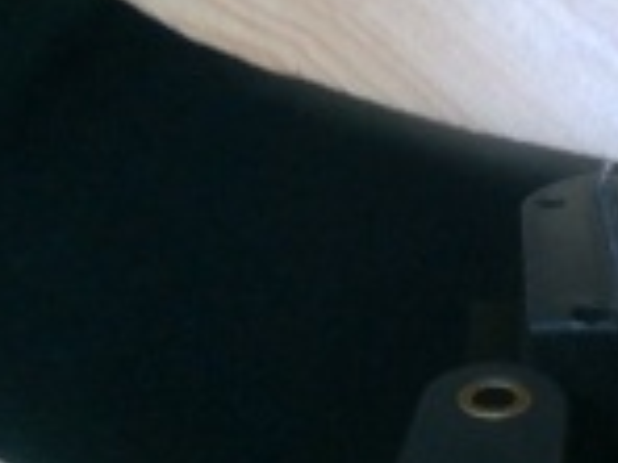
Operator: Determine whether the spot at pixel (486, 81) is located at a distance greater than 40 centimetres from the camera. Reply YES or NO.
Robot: NO.
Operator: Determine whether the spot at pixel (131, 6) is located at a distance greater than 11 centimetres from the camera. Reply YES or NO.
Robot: YES.
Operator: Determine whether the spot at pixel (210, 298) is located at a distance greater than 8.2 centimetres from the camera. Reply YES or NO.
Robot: YES.
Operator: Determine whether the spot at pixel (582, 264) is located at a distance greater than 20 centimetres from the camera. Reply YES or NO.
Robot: NO.
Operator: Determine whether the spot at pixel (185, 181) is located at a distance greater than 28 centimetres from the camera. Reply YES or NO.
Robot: NO.
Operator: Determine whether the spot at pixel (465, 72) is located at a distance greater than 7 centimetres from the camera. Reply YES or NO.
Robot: YES.
